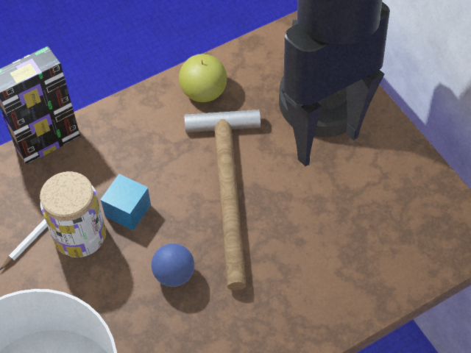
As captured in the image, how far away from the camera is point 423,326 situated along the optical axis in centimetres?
178.8

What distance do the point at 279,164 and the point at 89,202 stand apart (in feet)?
0.984

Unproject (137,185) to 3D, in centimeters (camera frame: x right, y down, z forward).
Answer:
(-13.4, 1.3, 119.3)

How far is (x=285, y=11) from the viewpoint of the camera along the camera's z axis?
2.280m

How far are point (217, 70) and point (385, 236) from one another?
341 millimetres

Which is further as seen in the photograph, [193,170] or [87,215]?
[193,170]

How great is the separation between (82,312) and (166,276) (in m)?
0.125

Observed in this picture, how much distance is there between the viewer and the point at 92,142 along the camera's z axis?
128.8 centimetres

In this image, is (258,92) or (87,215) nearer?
(87,215)

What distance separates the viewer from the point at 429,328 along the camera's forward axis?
176.5cm

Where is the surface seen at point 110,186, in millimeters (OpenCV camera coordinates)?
(-171, 14, 1192)

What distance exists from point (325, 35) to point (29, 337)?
0.609 metres

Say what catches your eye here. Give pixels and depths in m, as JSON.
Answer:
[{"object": "jar", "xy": [73, 214], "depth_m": 1.094}, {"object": "ball", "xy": [172, 265], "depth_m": 1.120}]

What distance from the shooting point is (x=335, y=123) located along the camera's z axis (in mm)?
1263

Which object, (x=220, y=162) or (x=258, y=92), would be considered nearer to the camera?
(x=220, y=162)

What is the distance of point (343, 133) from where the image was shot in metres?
1.288

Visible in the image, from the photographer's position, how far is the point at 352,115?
86.9 centimetres

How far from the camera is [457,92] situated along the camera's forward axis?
128.3 centimetres
